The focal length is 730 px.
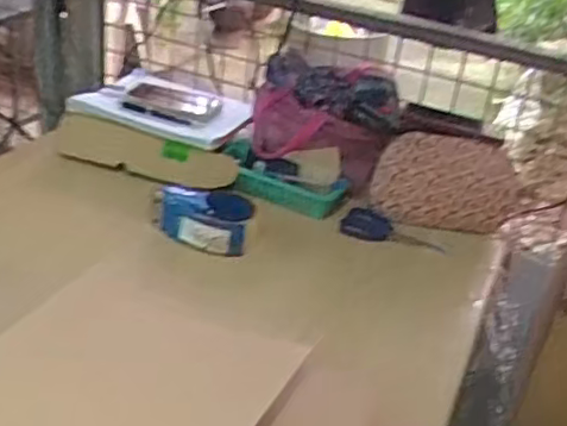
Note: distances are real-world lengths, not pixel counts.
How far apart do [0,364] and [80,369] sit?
3.13 inches

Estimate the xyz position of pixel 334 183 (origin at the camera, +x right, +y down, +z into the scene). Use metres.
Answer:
(0.092, -0.052, 1.305)

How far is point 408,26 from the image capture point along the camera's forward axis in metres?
1.376

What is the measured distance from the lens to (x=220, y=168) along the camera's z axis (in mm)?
1319

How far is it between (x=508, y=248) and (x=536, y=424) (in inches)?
20.32

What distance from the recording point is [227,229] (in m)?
1.098

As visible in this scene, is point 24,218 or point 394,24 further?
point 394,24

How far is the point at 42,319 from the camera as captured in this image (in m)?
0.809

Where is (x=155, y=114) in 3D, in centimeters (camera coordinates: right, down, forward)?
(-23.9, -18.2, 134.6)

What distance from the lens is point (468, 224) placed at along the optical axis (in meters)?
1.278

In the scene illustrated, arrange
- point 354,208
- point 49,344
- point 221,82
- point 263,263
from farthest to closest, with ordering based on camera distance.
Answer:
point 221,82 > point 354,208 > point 263,263 > point 49,344

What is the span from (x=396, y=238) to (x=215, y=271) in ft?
1.118

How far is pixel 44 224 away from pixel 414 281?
0.610m

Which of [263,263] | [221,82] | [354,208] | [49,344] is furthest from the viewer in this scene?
[221,82]

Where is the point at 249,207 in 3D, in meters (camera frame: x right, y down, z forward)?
(-0.054, -0.008, 1.133)

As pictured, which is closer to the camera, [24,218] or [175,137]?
[24,218]

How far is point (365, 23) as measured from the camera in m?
1.373

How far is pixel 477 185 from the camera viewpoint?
49.60 inches

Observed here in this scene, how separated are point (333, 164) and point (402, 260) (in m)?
0.216

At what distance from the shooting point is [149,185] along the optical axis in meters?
1.295

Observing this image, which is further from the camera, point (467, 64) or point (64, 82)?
point (64, 82)

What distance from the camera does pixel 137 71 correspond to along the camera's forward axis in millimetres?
1545

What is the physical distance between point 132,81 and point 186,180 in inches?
13.51
